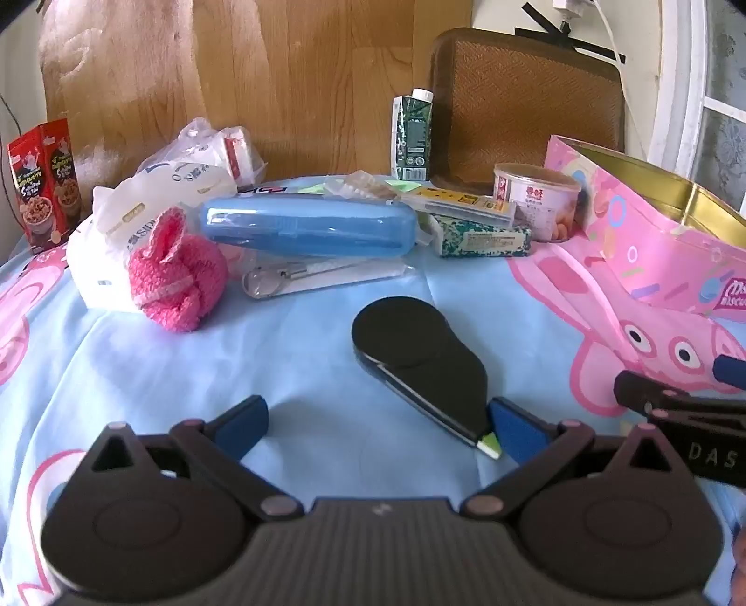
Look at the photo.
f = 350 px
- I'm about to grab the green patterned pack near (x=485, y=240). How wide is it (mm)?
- about 25 mm
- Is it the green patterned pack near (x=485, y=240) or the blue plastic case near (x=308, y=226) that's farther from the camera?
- the green patterned pack
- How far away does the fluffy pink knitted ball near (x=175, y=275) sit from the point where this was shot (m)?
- about 0.157 m
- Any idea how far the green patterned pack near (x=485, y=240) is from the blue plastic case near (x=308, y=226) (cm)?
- about 12.0 cm
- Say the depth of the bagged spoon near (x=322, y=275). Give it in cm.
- about 21.2 cm
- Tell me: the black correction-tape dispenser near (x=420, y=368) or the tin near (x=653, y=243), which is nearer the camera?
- the black correction-tape dispenser
